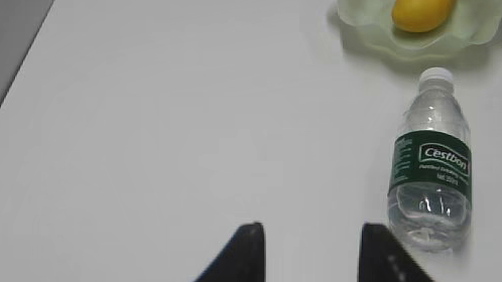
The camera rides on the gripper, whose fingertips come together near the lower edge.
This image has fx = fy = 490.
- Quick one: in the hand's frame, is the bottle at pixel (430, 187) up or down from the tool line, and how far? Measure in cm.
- You'd move 8.8 cm down.
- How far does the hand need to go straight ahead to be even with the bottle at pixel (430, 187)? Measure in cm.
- Roughly 21.0 cm ahead of the tips.
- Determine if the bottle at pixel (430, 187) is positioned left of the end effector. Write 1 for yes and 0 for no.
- 0
